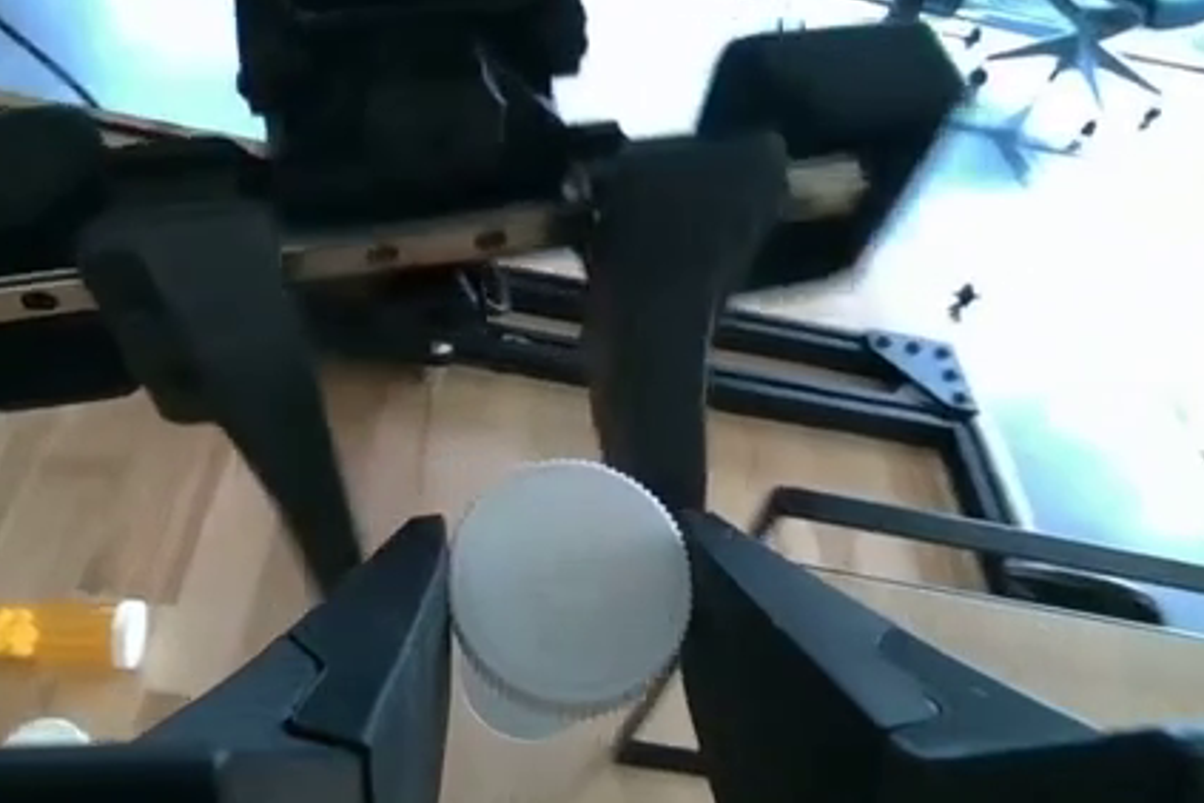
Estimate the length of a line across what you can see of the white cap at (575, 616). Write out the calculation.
Real size ≈ 2.6 cm
Edge pixels: (549, 463), (592, 716)
Size in the image = √((592 - 549)² + (716 - 463)²) = 257 px
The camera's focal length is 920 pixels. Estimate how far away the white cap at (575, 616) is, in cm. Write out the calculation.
Distance = focal length × real size / size in the image = 920 × 2.6 / 257 = 9.3 cm
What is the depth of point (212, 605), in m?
0.41
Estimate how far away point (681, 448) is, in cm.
15.7
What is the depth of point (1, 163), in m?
0.14
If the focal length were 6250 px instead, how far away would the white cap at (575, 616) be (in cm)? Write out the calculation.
Distance = focal length × real size / size in the image = 6250 × 2.6 / 257 = 63.2 cm
